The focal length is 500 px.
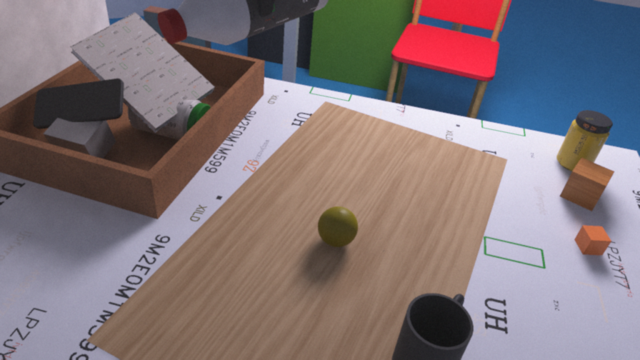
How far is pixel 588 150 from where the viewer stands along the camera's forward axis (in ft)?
2.848

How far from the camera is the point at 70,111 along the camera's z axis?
2.570 ft

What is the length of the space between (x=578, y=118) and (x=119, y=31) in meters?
0.800

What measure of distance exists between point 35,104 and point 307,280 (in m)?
0.522

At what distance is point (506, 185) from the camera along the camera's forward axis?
2.812 feet

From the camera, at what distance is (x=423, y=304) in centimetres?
55.1

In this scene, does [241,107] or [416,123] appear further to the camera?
[416,123]

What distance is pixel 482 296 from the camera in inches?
26.13

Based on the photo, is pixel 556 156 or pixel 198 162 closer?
pixel 198 162

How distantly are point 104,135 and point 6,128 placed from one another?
14.9 centimetres

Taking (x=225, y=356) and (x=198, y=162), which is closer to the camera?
(x=225, y=356)

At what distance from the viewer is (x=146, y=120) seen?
801mm

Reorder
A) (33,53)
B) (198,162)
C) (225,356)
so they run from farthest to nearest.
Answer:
(33,53), (198,162), (225,356)

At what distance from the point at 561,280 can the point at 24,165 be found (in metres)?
0.793

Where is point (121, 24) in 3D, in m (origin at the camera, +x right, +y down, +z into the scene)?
(-0.338, -0.265, 0.854)

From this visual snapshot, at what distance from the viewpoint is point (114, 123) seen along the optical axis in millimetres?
894

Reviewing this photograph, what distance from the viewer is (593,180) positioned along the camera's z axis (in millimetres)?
798

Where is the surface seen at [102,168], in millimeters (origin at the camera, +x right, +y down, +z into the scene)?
(-301, -16, 692)

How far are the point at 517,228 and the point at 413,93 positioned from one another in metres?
2.150

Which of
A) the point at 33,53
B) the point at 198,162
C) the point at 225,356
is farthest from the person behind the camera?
the point at 33,53

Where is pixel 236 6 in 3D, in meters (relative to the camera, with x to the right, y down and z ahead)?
(-0.079, -0.163, 0.471)

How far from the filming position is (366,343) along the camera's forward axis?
59.1 cm

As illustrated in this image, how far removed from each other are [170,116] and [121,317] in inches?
13.67
